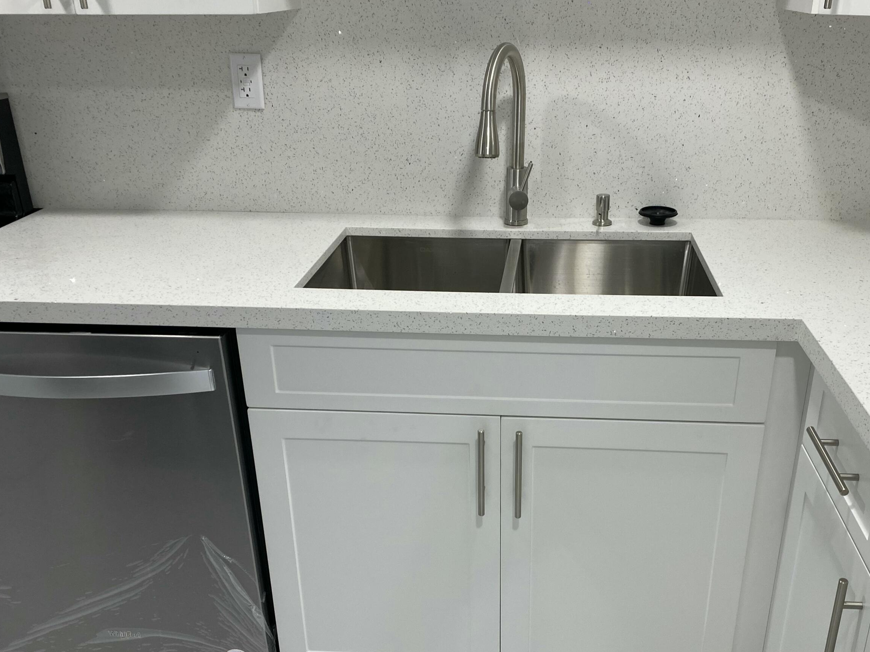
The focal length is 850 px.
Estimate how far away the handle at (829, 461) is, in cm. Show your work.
Edges: (811, 426), (847, 495)
Physical size ≈ 10.9 cm
Apparent size = sqrt((847 - 811)^2 + (495 - 426)^2) = 78 px
Depth = focal length * physical size / apparent size = 850 * 10.9 / 78 = 118.8 cm
